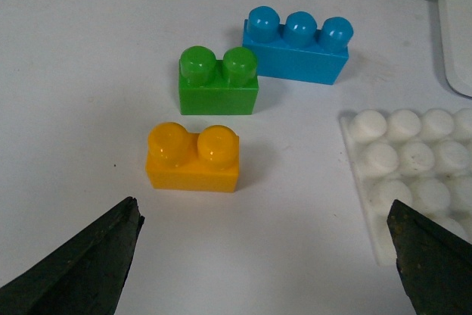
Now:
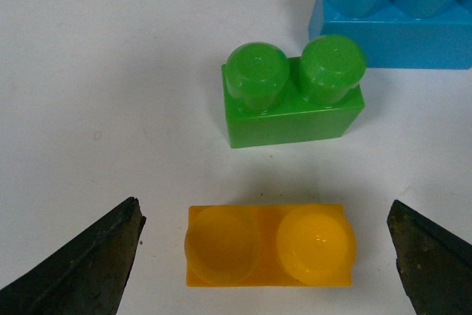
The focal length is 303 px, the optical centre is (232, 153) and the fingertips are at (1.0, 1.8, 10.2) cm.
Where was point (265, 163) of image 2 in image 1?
[202, 124]
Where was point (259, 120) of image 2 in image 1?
[198, 91]
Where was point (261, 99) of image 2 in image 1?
[199, 77]
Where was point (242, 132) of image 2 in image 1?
[188, 100]
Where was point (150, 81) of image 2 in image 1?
[131, 70]
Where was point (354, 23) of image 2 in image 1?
[260, 46]
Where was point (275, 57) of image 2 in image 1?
[208, 54]
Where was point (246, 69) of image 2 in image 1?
[192, 57]
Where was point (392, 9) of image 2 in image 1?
[281, 41]
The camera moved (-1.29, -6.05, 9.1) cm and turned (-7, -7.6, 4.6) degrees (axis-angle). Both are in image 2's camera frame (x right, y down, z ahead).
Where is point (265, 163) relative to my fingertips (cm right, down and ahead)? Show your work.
In image 1: (202, 124)
Lens distortion: small
With the camera's turn undone = (202, 124) rotated by (7, 7.6, -4.6) degrees = (238, 87)
Shift in y = 87 - 163 = -76 px
Pixels from centre = 87 - 153 = -66 px
Depth = (focal length * move down - pixels from centre * move ahead) / shift = (303 * (-6.05) - (-66) * 9.1) / (-76) = (-1833.15 - (-600.6)) / (-76) = -1232.55 / (-76) = 16.2 cm
Right of the camera = (x - centre x) * depth / focal length = (265 - 232) * 16.2 / 303 = 1.8 cm
Down from the camera = (y - centre y) * depth / focal length = (163 - 153) * 16.2 / 303 = 0.5 cm
From the fingertips = (right, down, depth) - fingertips = (1.8, 0.5, 16.2) - (1.0, 1.8, 10.2) = (0.8, -1.3, 6.0) cm
Between the fingers? no
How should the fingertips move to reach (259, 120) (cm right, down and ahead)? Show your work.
In image 1: (198, 91)
Lens distortion: small
With the camera's turn undone = (198, 91) rotated by (7, 7.6, -4.6) degrees = (231, 53)
Shift in y = 53 - 120 = -67 px
Pixels from centre = 53 - 153 = -100 px
Depth = (focal length * move down - pixels from centre * move ahead) / shift = (303 * (-6.05) - (-100) * 9.1) / (-67) = (-1833.15 - (-910)) / (-67) = -923.15 / (-67) = 13.8 cm
Right of the camera = (x - centre x) * depth / focal length = (259 - 232) * 13.8 / 303 = 1.2 cm
Down from the camera = (y - centre y) * depth / focal length = (120 - 153) * 13.8 / 303 = -1.5 cm
From the fingertips = (right, down, depth) - fingertips = (1.2, -1.5, 13.8) - (1.0, 1.8, 10.2) = (0.2, -3.3, 3.6) cm
Between the fingers? no
